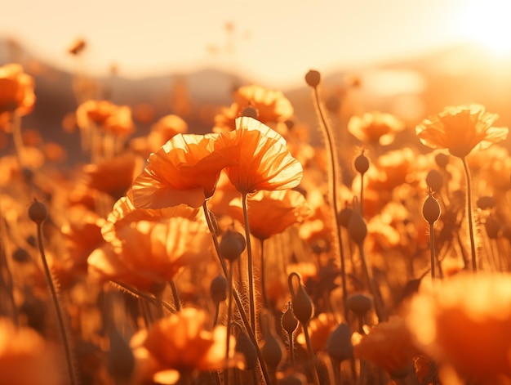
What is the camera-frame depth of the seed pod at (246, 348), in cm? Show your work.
Opposite edges: (237, 334), (256, 366)
Physical span parallel to the image plane ≈ 2.6 cm
Span in pixels = √((256 - 237)² + (366 - 334)²) = 37 px
Focal length ≈ 960 px
Distance = focal length · physical span / span in pixels = 960 · 2.6 / 37 = 67.5 cm
